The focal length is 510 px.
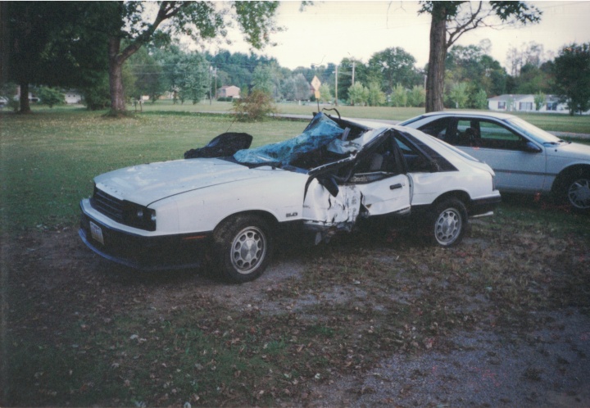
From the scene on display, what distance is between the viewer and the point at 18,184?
995 cm

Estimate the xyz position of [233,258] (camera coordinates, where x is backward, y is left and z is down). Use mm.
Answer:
(-4988, 609, 536)

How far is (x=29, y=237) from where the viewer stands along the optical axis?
6523 millimetres

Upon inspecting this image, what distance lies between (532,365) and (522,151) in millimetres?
5820

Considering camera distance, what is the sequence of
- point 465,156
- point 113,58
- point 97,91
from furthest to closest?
point 97,91 → point 113,58 → point 465,156

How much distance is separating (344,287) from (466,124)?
5.33m

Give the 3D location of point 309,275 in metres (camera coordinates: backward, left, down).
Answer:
(-5.59, -0.16, 0.79)

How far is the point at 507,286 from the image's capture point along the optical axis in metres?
5.50

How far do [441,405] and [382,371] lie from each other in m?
0.52

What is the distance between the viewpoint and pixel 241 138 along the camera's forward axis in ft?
22.1

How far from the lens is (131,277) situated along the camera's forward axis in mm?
5219

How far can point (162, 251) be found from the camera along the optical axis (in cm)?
454

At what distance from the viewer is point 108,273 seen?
209 inches

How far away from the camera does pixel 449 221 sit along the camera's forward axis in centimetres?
662

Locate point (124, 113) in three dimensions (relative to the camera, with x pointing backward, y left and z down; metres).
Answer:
(-32.69, 11.02, -5.84)

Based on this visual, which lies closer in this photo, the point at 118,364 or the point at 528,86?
the point at 118,364

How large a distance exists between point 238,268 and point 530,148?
20.0ft

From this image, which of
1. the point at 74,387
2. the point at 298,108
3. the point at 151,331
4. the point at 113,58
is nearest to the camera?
the point at 74,387

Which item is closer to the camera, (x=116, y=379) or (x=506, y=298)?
(x=116, y=379)

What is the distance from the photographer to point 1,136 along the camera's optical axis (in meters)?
20.2

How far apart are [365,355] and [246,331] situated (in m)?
0.99

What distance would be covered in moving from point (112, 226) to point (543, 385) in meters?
3.78

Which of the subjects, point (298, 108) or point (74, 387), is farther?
point (298, 108)
